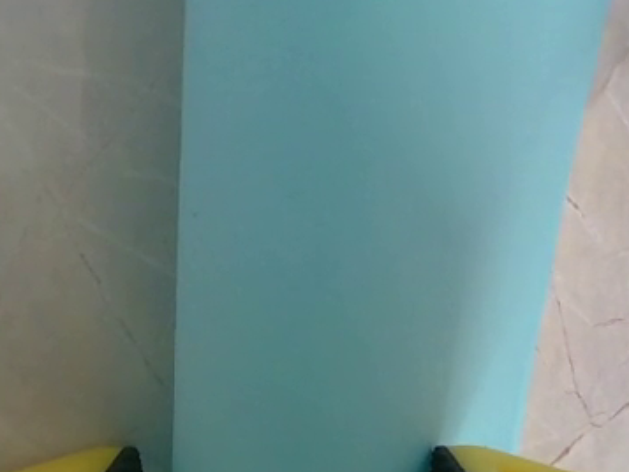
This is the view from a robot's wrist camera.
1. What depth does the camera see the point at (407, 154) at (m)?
Around 0.090 meters.
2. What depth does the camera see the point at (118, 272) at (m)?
Around 0.083 meters.
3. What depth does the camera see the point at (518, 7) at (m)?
Around 0.098 meters.
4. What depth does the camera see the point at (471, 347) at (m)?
Around 0.112 meters.
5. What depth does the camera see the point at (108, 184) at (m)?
Around 0.079 meters.
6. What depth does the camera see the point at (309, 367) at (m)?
Around 0.091 meters.
